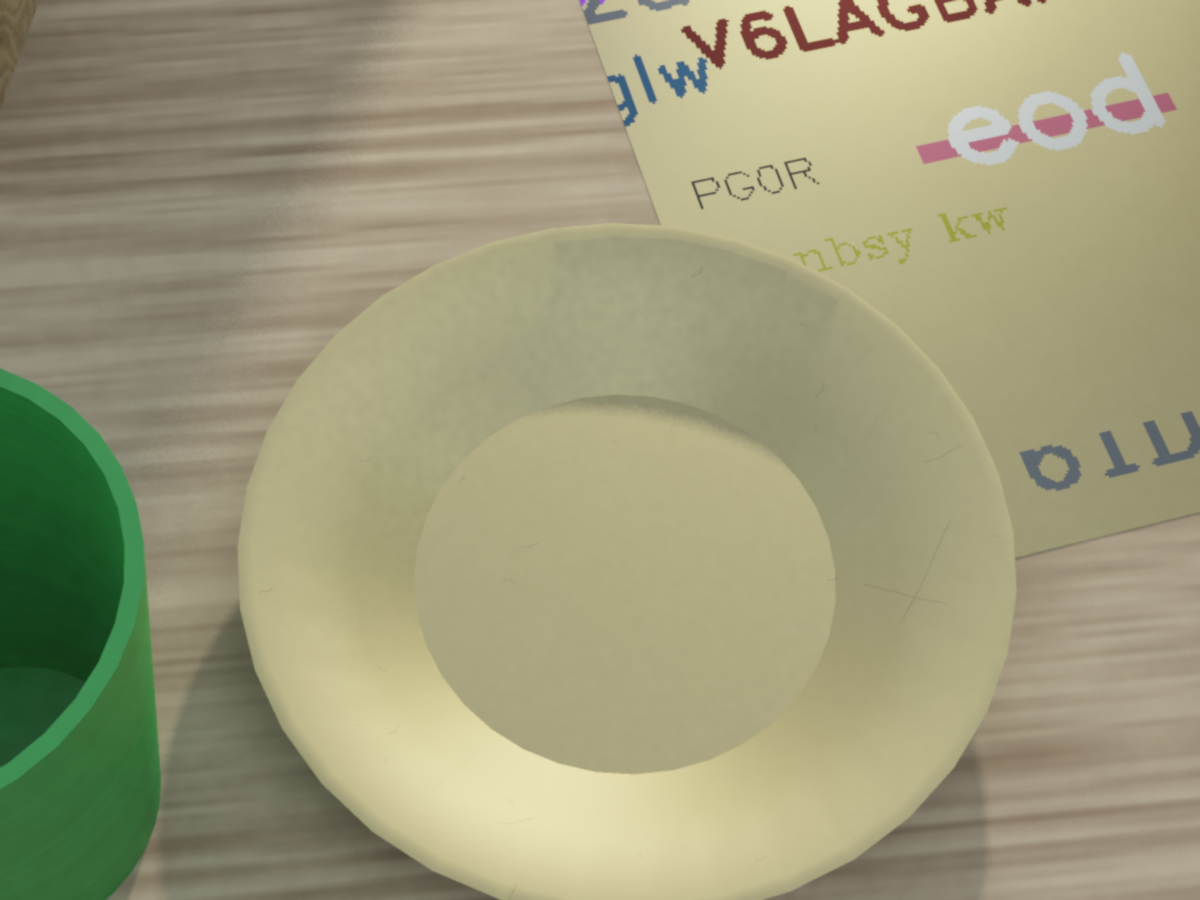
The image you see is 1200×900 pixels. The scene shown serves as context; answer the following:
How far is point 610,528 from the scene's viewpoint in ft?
1.417

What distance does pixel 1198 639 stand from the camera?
1.403ft

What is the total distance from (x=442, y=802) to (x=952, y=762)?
97 millimetres

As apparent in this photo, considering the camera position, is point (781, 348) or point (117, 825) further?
point (781, 348)

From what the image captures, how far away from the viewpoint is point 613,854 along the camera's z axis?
386mm

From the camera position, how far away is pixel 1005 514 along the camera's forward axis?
41.8 centimetres

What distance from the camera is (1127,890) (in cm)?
40.0

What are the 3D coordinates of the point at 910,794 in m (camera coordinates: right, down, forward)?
(0.058, 0.065, 0.387)

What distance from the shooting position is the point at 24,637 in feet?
1.326

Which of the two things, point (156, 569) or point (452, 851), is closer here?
point (452, 851)

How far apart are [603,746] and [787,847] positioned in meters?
0.044

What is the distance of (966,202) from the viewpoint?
0.481 m

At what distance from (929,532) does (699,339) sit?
67 millimetres

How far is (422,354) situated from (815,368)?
84mm

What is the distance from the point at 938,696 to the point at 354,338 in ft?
0.465

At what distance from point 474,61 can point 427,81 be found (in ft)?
0.042

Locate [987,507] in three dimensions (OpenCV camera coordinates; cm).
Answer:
(7.9, 1.2, 41.9)

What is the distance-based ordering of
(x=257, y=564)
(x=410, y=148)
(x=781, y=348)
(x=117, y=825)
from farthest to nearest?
(x=410, y=148), (x=781, y=348), (x=257, y=564), (x=117, y=825)

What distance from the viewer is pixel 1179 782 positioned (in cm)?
41.2

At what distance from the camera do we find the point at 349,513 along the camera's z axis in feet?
1.390

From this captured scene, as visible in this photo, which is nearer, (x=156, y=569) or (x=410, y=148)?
(x=156, y=569)

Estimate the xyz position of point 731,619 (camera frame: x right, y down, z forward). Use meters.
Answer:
(0.027, 0.035, 0.422)

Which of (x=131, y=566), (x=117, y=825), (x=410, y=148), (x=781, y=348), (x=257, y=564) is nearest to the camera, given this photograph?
(x=131, y=566)
